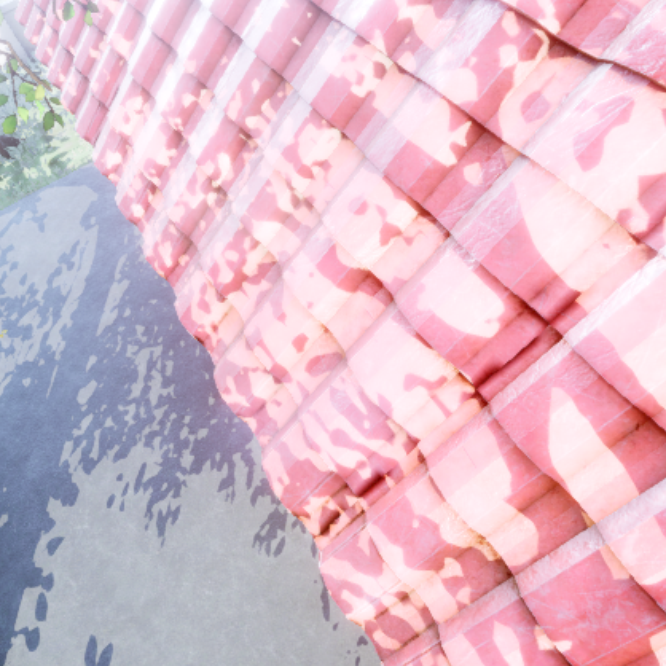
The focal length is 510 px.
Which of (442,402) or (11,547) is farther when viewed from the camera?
(11,547)

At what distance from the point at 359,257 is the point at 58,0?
5053 mm

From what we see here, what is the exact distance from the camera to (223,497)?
623 centimetres

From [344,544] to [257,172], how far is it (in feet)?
7.07

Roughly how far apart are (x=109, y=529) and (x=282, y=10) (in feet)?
19.5

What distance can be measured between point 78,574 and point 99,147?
4908 mm

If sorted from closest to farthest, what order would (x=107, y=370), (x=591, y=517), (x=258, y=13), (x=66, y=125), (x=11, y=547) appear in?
(x=591, y=517) → (x=258, y=13) → (x=11, y=547) → (x=107, y=370) → (x=66, y=125)

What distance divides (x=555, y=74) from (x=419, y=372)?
135 cm

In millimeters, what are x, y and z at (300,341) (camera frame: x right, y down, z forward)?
(-197, 42, 2880)

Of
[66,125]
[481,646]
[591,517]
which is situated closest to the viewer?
[591,517]

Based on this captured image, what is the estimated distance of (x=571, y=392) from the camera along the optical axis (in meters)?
2.00

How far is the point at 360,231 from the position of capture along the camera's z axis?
8.43ft

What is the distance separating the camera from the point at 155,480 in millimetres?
6389

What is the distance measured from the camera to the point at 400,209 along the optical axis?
247 centimetres

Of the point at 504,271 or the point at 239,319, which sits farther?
the point at 239,319

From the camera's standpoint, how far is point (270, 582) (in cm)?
579

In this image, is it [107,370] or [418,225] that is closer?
[418,225]

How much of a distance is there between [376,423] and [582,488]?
2.89ft

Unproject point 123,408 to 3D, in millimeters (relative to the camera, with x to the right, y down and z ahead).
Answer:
(-2926, 1039, 6869)

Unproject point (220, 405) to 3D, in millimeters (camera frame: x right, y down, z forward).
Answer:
(-1533, 956, 6782)

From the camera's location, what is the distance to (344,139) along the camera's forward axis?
108 inches

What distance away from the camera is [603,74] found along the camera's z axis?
194cm

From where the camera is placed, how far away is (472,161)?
2308 millimetres
